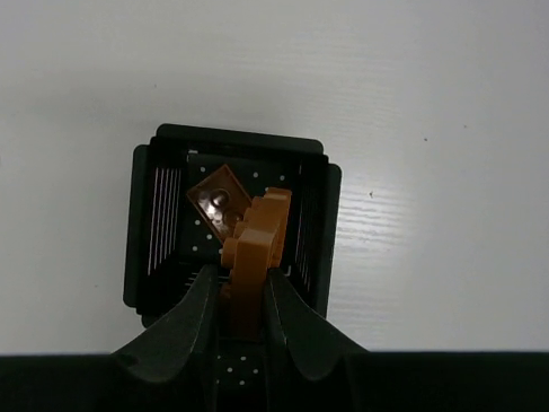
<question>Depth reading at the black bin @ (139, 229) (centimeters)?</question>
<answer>around 18.0 cm</answer>
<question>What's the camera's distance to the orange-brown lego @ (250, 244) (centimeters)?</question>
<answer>around 12.8 cm</answer>
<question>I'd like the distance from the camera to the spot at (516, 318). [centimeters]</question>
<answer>around 30.1 cm</answer>
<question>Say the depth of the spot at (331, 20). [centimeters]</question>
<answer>around 28.2 cm</answer>
